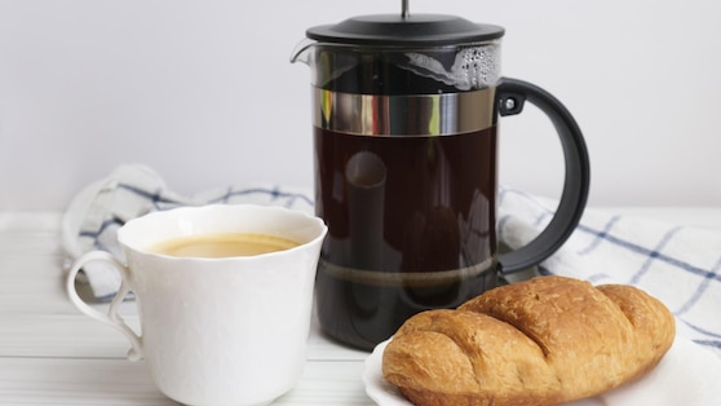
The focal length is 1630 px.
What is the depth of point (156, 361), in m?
0.754
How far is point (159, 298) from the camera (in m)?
0.740
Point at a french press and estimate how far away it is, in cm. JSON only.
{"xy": [416, 163], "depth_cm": 80.7}
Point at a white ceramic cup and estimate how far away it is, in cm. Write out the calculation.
Location: (215, 304)
Endpoints: (70, 270), (308, 327)
Apparent span = √((308 - 70)² + (327 - 270)²) = 245 px
Physical span ≈ 11.2 cm
Depth = focal length × physical span / apparent span = 1630 × 11.2 / 245 = 74.5 cm
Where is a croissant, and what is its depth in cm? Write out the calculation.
Location: (527, 347)
Endpoints: (383, 370), (672, 323)
Apparent span = √((672 - 383)² + (370 - 323)²) = 293 px
Physical span ≈ 13.4 cm
Depth = focal length × physical span / apparent span = 1630 × 13.4 / 293 = 74.5 cm
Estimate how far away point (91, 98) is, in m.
1.081
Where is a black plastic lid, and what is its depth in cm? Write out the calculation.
Location: (405, 20)
Endpoints: (306, 32), (500, 27)
Apparent span = √((500 - 306)² + (32 - 27)²) = 194 px
Physical span ≈ 9.5 cm
Depth = focal length × physical span / apparent span = 1630 × 9.5 / 194 = 79.8 cm
